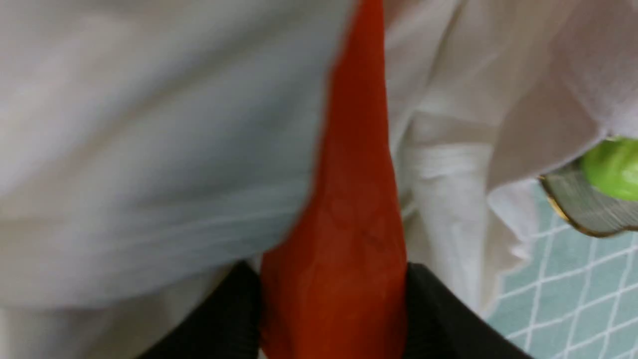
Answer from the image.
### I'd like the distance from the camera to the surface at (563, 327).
That's 33.2 cm.

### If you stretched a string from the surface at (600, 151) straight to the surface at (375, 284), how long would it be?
Close to 20.4 cm.

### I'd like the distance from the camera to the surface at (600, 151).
It's roughly 24.3 cm from the lens.

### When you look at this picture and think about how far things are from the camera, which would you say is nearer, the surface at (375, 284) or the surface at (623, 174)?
The surface at (375, 284).

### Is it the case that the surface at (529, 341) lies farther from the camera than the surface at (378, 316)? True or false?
True.

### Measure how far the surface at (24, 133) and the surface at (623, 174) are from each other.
26.5 cm

